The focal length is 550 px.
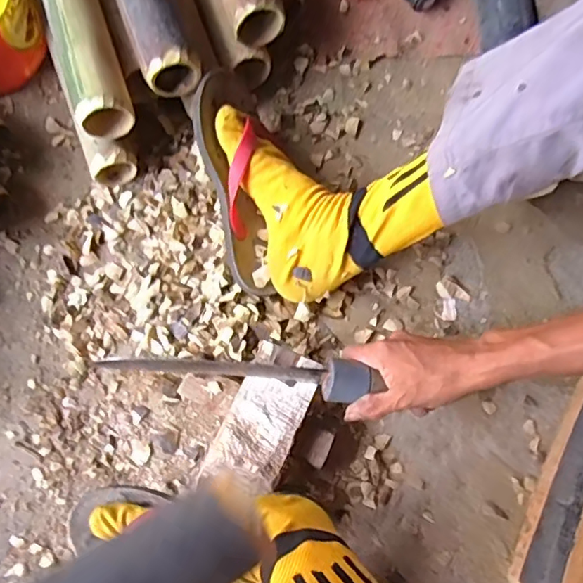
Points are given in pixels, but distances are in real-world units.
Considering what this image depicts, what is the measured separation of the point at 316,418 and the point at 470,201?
0.822 ft

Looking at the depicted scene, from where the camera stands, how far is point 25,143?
2.072 feet

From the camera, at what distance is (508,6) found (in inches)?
24.52

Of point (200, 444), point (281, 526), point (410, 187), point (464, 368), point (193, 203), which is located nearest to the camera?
point (281, 526)

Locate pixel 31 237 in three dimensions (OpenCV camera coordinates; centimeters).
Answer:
(-29.8, -6.1, 61.1)

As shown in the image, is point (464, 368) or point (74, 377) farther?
point (74, 377)

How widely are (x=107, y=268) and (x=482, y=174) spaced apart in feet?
1.28

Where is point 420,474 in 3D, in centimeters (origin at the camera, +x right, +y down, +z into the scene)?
(13.2, 19.2, 56.9)

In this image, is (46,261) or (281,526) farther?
(46,261)

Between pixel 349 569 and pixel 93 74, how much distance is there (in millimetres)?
491

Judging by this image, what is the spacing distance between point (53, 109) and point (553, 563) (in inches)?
28.04

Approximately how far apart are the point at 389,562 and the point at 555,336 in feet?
0.95

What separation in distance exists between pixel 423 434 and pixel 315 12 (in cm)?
51.1

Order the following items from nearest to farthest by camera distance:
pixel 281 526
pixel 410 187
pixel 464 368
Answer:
1. pixel 281 526
2. pixel 464 368
3. pixel 410 187

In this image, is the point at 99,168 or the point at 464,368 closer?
the point at 464,368

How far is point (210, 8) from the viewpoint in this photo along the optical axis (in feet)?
2.03

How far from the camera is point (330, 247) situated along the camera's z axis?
0.54 m

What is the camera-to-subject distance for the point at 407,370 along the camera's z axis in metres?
0.47

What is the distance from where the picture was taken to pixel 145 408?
0.57m

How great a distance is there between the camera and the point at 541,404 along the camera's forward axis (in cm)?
59.7

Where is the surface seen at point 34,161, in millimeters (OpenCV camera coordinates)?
(-301, -150, 631)

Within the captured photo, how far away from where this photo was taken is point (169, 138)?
2.113 feet

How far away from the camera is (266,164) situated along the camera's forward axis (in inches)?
22.35
